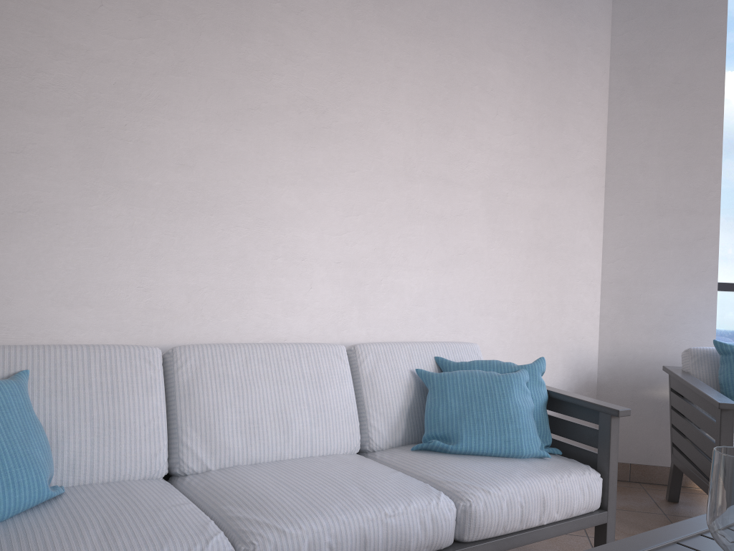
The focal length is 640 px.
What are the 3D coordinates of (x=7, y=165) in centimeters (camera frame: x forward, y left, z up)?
(187, 106, 32)

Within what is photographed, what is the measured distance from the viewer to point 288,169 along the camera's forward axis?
2388 millimetres

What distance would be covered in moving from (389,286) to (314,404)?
2.32 ft

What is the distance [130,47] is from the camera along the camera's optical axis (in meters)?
2.06

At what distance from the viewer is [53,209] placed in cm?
194

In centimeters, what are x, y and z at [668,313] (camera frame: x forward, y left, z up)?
(340, -161, -21)

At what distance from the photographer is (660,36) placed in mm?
3454

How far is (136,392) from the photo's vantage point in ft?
6.04

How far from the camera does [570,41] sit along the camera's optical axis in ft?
10.8

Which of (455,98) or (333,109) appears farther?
(455,98)

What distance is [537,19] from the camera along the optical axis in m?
3.17

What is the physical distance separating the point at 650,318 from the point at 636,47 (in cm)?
148

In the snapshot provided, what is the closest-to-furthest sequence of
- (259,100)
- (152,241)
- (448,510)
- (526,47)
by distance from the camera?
1. (448,510)
2. (152,241)
3. (259,100)
4. (526,47)

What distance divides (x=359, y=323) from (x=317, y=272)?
0.92 ft

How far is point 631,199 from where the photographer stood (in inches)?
136

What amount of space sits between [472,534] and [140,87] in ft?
5.68

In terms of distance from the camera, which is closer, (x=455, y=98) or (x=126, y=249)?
(x=126, y=249)

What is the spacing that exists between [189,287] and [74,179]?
1.63 feet

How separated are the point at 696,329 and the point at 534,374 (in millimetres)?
1494

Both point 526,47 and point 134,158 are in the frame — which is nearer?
point 134,158

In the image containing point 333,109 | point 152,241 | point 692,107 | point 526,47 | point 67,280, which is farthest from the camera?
point 692,107

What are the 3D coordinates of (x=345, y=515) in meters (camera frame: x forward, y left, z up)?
(1.61, 0.06, -0.61)

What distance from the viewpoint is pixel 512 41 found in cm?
306
